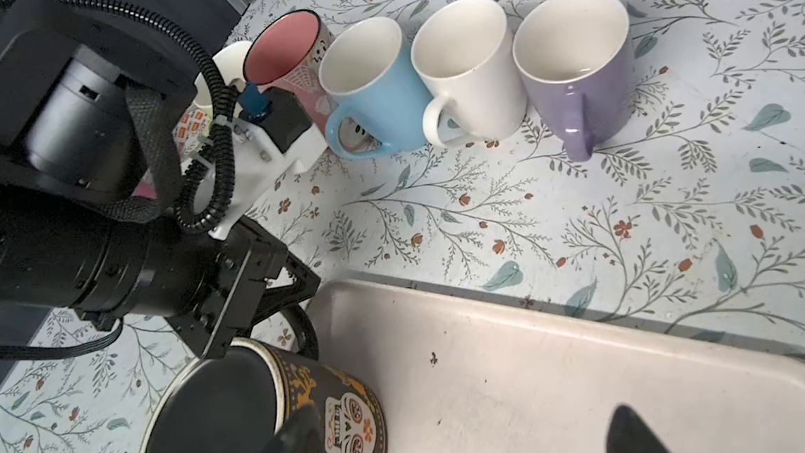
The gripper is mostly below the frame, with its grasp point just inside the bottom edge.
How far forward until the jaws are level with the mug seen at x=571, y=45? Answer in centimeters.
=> Close to 34.4 centimeters.
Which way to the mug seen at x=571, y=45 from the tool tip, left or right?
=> Pretty sure it's right.
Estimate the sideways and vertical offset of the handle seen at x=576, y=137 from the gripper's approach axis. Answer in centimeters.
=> Move 8.3 centimeters right and 5.1 centimeters down.
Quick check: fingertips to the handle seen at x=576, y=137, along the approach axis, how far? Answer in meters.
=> About 0.246 meters, forward only.
